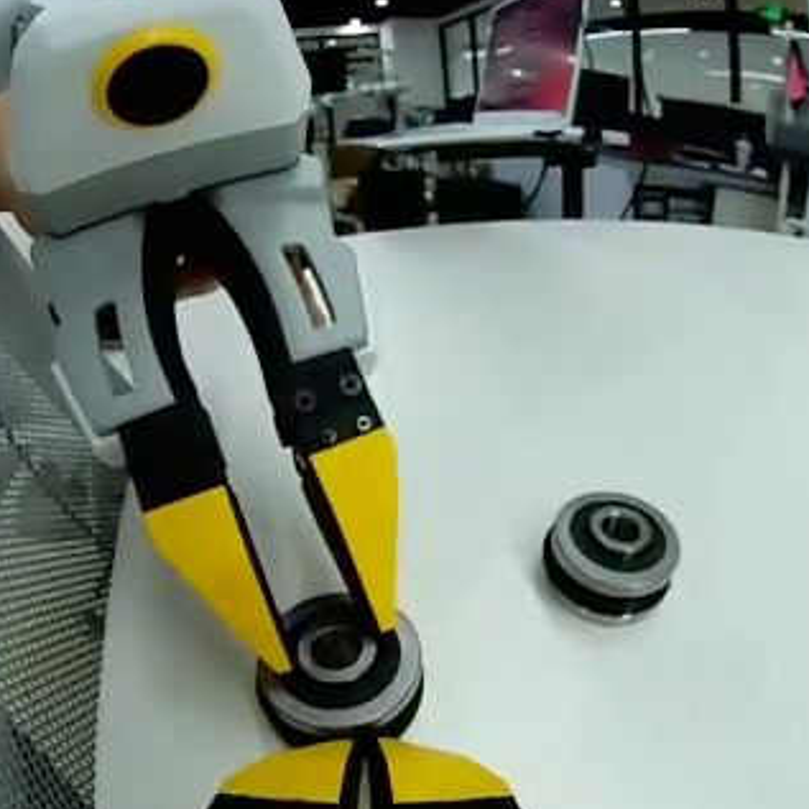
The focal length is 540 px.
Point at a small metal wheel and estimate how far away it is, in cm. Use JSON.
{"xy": [353, 680], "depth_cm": 12.2}
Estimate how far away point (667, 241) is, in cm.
52.1
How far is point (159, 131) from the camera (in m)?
0.09
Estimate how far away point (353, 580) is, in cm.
13.3
